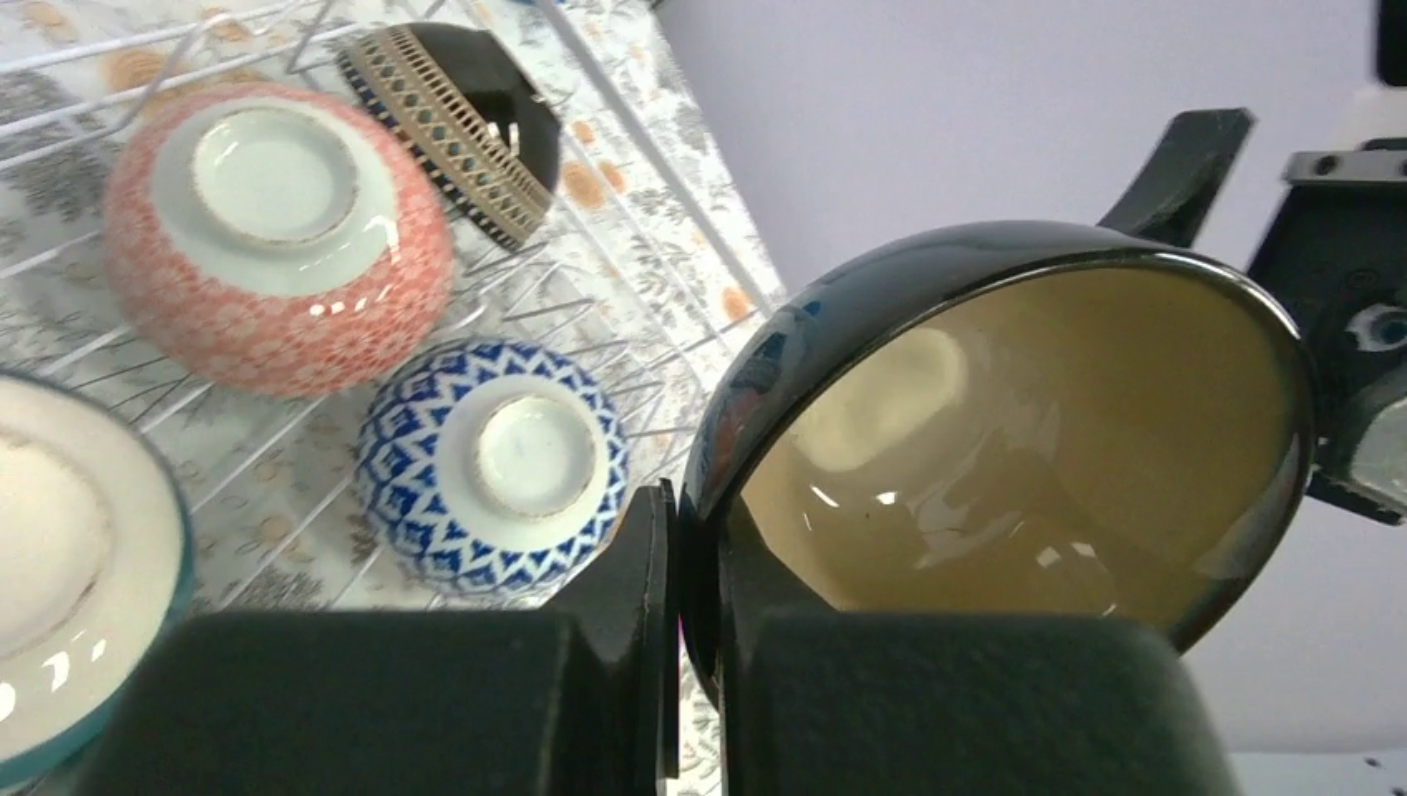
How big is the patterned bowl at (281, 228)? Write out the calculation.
Real span ~ 10.4 cm
Edge pixels: (277, 87), (277, 393)
Span in the image = 393 - 87 = 306 px
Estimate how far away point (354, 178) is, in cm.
23.3
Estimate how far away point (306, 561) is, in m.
0.290
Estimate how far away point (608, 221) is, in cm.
53.9
